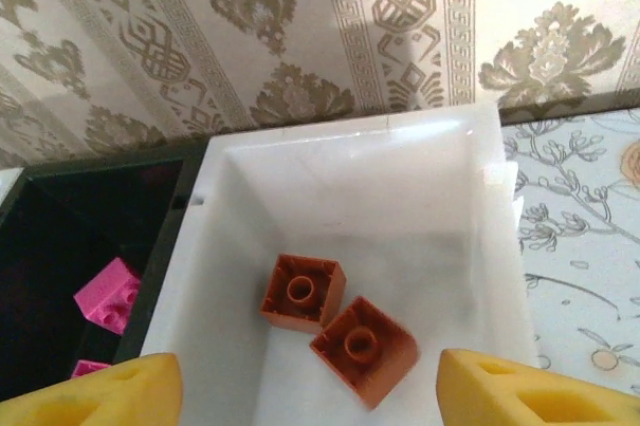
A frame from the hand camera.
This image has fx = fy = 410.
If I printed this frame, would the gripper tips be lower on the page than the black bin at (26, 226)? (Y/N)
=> Y
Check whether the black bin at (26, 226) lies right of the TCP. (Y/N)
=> N
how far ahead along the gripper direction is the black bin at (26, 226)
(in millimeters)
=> 126
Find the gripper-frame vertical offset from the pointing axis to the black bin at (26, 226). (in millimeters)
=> down by 26
